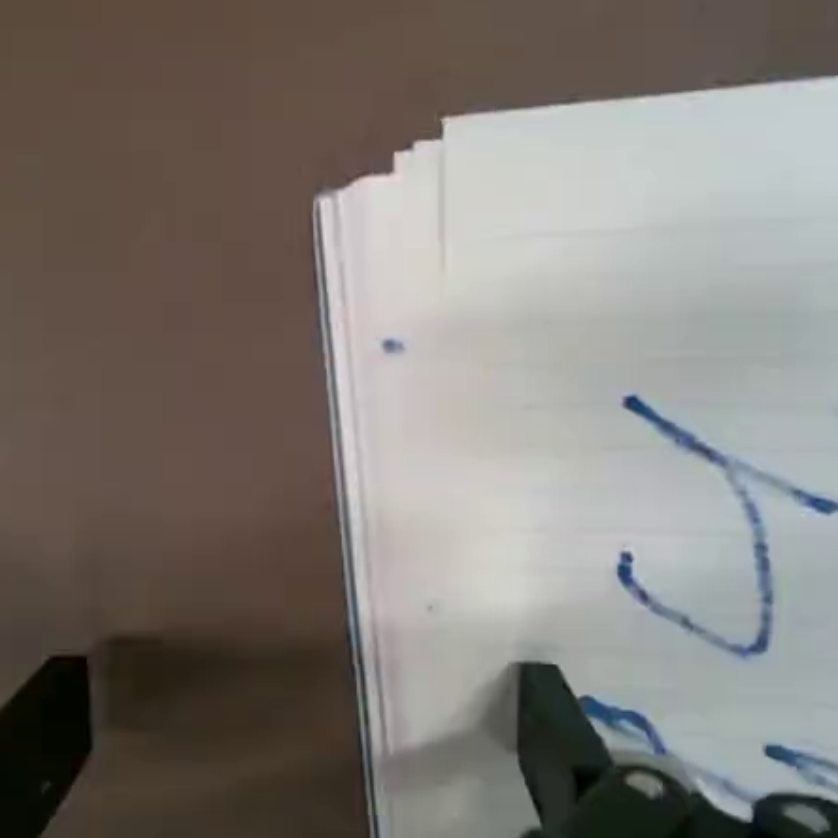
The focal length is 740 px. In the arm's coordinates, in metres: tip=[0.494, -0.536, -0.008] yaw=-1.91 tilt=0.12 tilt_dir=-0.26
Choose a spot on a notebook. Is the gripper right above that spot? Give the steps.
Notebook: pixel (635, 329)
Spot straight below the gripper: (307, 670)
Offset right in the image ≈ 0.062 m
Offset up in the image ≈ 0.070 m
Image right, in the arm's axes = (cos(yaw), sin(yaw)) = (cos(-1.91), sin(-1.91)) = (-0.333, -0.943)
Image up, in the arm's axes = (-sin(yaw), cos(yaw)) = (0.943, -0.333)
Move = offset right * image right + offset up * image up = 0.062 * (-0.333, -0.943) + 0.070 * (0.943, -0.333) = (0.045, -0.082) m
New position = tip + move = (0.494, -0.536) + (0.045, -0.082) = (0.539, -0.618) m
Length of the move = sqrt(0.045^2 + (-0.082)^2) = 0.094 m
Lined up (within 0.02 m)? 0.094 >= 0.02, so no
